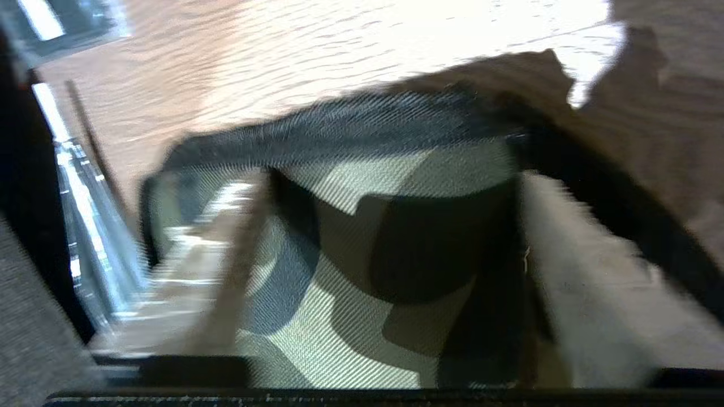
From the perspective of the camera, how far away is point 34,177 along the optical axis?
0.468 m

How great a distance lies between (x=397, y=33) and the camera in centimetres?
23.5

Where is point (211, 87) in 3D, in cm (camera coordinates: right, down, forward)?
(-14.0, -11.0, 33.5)

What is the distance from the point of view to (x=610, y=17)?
18.0 centimetres

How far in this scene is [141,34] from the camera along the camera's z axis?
0.350 m

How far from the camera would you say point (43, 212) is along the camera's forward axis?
0.475 meters

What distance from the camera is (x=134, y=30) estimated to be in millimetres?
352

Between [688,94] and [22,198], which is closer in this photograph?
[688,94]

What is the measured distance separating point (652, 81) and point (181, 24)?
0.352 metres

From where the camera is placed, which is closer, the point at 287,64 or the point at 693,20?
the point at 693,20

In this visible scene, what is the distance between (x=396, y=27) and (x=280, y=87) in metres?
0.111

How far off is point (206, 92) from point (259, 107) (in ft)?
0.215

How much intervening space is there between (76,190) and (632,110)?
1.976 feet

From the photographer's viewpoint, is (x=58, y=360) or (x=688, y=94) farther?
(x=58, y=360)

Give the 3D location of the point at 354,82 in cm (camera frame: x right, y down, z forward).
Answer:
(-0.6, -9.0, 26.4)

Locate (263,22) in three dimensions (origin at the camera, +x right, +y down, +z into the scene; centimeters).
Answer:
(-7.7, -14.2, 28.0)

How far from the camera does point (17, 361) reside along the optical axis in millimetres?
444

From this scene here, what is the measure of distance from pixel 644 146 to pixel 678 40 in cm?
5.2

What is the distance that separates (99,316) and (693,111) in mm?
667

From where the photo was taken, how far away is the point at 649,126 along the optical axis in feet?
0.623

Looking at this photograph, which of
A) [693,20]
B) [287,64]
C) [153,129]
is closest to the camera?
[693,20]

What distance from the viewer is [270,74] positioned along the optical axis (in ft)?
0.976

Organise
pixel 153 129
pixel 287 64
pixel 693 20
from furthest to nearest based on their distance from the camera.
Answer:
pixel 153 129 > pixel 287 64 > pixel 693 20
